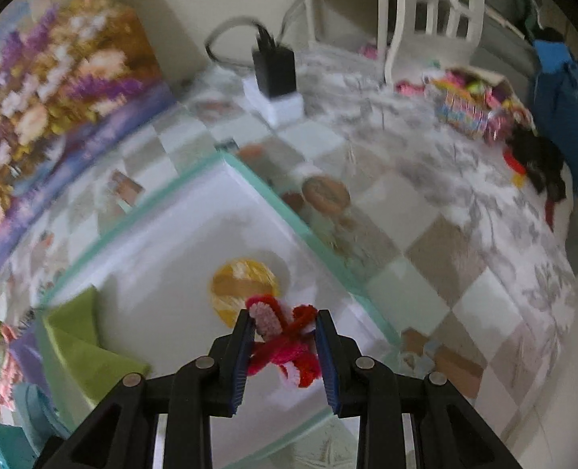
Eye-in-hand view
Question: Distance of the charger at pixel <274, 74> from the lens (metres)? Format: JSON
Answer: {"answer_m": 0.243}

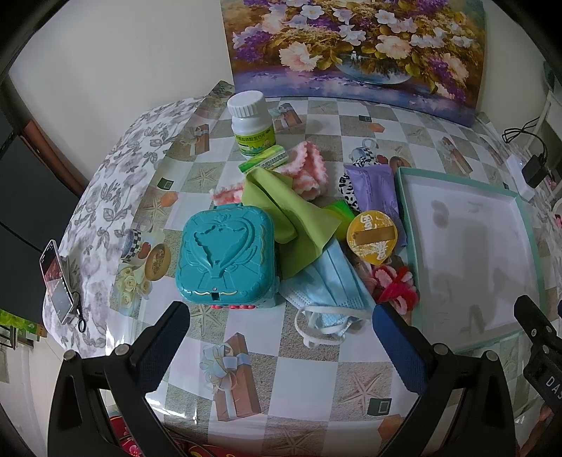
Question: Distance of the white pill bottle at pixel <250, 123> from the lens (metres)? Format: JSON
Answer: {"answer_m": 0.255}

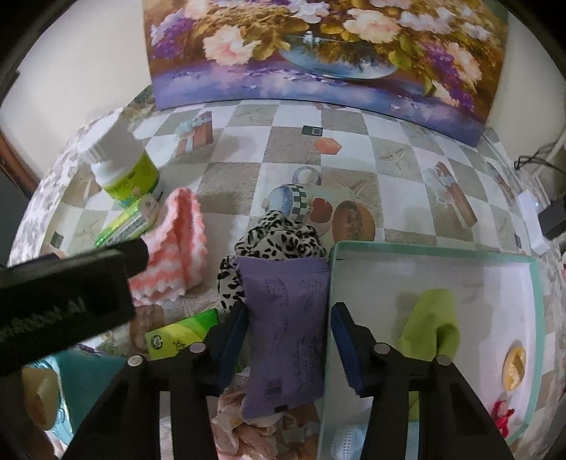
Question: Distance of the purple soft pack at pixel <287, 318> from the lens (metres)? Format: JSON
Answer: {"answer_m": 0.118}

